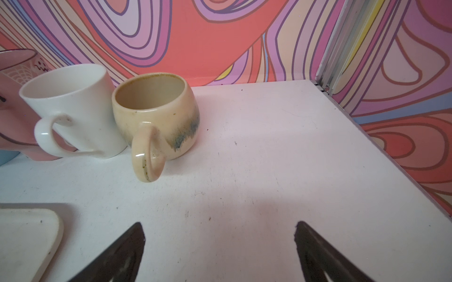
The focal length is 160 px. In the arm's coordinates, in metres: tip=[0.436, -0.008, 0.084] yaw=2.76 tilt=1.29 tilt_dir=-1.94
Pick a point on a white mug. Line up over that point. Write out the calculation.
White mug: at (68, 95)
Going straight down, the gripper lands at: (217, 261)
Gap right in the picture ~ -0.140 m
Gap up in the picture ~ 0.105 m
Picture right, in the arm's axes = (cos(yaw), sin(yaw)) = (cos(2.76), sin(2.76)) = (-0.928, 0.372)
Picture up, in the arm's axes = (-sin(yaw), cos(yaw)) = (-0.372, -0.928)
Move = gap right * picture right + gap up * picture up = -0.140 * (-0.928, 0.372) + 0.105 * (-0.372, -0.928) = (0.091, -0.150) m
New position = tip + move = (0.436, -0.008) + (0.091, -0.150) = (0.527, -0.158) m
Length of the move = sqrt(0.091**2 + (-0.150)**2) = 0.175 m
Lined up already (within 0.02 m)? 0.175 >= 0.02, so no
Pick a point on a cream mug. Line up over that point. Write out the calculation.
Cream mug: at (156, 111)
Going straight down, the gripper lands at: (217, 261)
Gap right in the picture ~ -0.058 m
Gap up in the picture ~ 0.099 m
Picture right, in the arm's axes = (cos(yaw), sin(yaw)) = (cos(2.76), sin(2.76)) = (-0.928, 0.372)
Picture up, in the arm's axes = (-sin(yaw), cos(yaw)) = (-0.372, -0.928)
Move = gap right * picture right + gap up * picture up = -0.058 * (-0.928, 0.372) + 0.099 * (-0.372, -0.928) = (0.017, -0.113) m
New position = tip + move = (0.436, -0.008) + (0.017, -0.113) = (0.453, -0.121) m
Length of the move = sqrt(0.017**2 + (-0.113)**2) = 0.114 m
Lined up already (within 0.02 m)? 0.114 >= 0.02, so no
